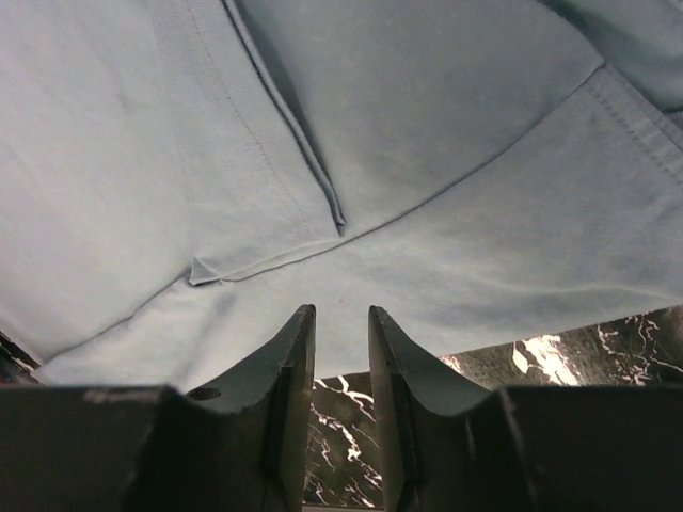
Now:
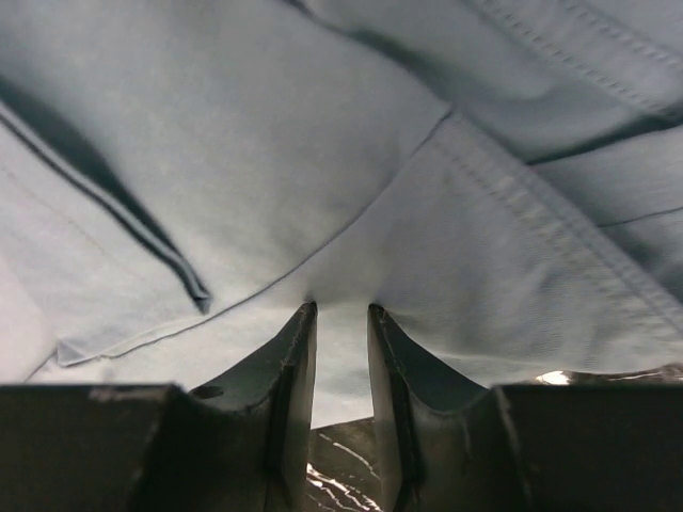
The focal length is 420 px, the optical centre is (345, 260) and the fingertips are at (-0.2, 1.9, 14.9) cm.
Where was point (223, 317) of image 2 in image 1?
[352, 244]
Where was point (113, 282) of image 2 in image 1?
[267, 203]
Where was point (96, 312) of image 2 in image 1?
[240, 233]
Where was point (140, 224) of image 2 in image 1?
[311, 150]
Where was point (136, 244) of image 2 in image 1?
[303, 168]
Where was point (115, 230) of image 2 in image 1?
[292, 153]
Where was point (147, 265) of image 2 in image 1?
[304, 188]
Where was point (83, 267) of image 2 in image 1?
[247, 188]
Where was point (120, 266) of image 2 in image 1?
[280, 188]
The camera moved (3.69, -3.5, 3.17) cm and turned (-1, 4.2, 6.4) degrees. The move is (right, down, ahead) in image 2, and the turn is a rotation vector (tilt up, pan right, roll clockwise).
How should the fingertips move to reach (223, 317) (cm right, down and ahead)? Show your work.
Same point in image 1: (352, 244)
Lens distortion: small
Without the rotation = (352, 244) rotated by (1, -4.2, -6.4) degrees = (319, 238)
Disparity in x = 319 - 223 = 96 px
Pixels from centre = 319 - 345 = -26 px
Depth = (focal length × move right - pixels from centre × move ahead) / disparity = (420 × 3.69 - (-26) × 3.17) / 96 = (1549.8 - (-82.42)) / 96 = 1632.22 / 96 = 17.0 cm
Right of the camera = (x - centre x) × depth / focal length = (223 - 345) × 17.0 / 420 = -4.9 cm
Down from the camera = (y - centre y) × depth / focal length = (317 - 260) × 17.0 / 420 = 2.3 cm
Offset = (right, down, depth) - fingertips = (-4.9, 2.3, 17.0) - (-0.2, 1.9, 14.9) = (-4.7, 0.4, 2.1) cm
Is that point where the fingertips would close? maybe
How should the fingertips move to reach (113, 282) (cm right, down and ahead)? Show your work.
Same point in image 1: (267, 203)
Lens distortion: small
Without the rotation = (267, 203) rotated by (1, -4.2, -6.4) degrees = (228, 205)
Disparity in x = 228 - 113 = 115 px
Pixels from centre = 228 - 345 = -117 px
Depth = (focal length × move right - pixels from centre × move ahead) / disparity = (420 × 3.69 - (-117) × 3.17) / 115 = (1549.8 - (-370.89)) / 115 = 1920.69 / 115 = 16.7 cm
Right of the camera = (x - centre x) × depth / focal length = (113 - 345) × 16.7 / 420 = -9.2 cm
Down from the camera = (y - centre y) × depth / focal length = (282 - 260) × 16.7 / 420 = 0.9 cm
Offset = (right, down, depth) - fingertips = (-9.2, 0.9, 16.7) - (-0.2, 1.9, 14.9) = (-9.0, -1.0, 1.8) cm
Is that point where the fingertips would close? no
